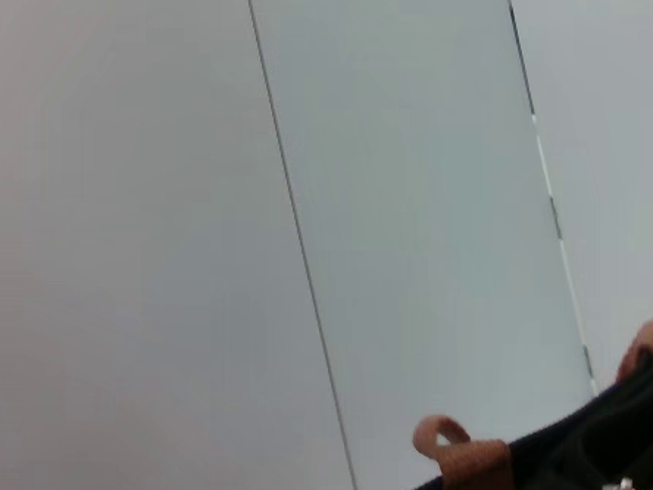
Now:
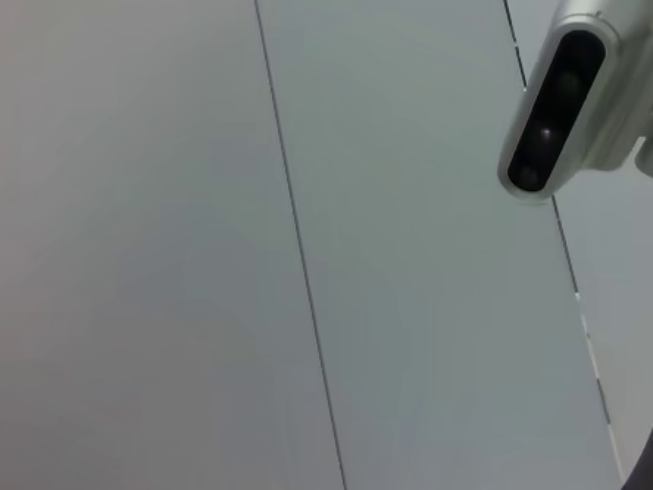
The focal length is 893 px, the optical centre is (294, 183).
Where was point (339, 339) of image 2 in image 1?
[305, 164]
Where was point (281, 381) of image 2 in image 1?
[249, 207]
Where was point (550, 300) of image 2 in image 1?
[508, 121]
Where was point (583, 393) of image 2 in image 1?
[536, 210]
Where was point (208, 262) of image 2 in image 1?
[169, 87]
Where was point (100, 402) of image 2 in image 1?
[67, 232]
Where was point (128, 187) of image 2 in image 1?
[79, 5]
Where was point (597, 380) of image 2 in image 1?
[550, 197]
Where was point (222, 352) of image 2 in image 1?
[189, 179]
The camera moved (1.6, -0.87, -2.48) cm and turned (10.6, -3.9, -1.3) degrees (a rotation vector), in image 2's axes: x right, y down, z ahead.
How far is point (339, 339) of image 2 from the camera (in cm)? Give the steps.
In image 1: (305, 164)
Lens distortion: small
With the camera's turn undone = (305, 164) rotated by (-10.6, 3.9, 1.3) degrees = (365, 332)
Shift in x = 365 - 339 = 26 px
Pixels from centre = 365 - 294 = 71 px
Depth = (focal length × move right - pixels from centre × move ahead) / shift = (893 × 1.6 - 71 × (-2.48)) / 26 = (1428.8 - (-176.08)) / 26 = 1604.88 / 26 = 61.7 cm
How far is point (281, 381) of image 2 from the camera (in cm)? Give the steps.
In image 1: (249, 207)
Lens distortion: small
With the camera's turn undone = (249, 207) rotated by (-10.6, 3.9, 1.3) degrees = (307, 375)
Shift in x = 307 - 281 = 26 px
Pixels from centre = 307 - 294 = 13 px
Depth = (focal length × move right - pixels from centre × move ahead) / shift = (893 × 1.6 - 13 × (-2.48)) / 26 = (1428.8 - (-32.24)) / 26 = 1461.04 / 26 = 56.2 cm
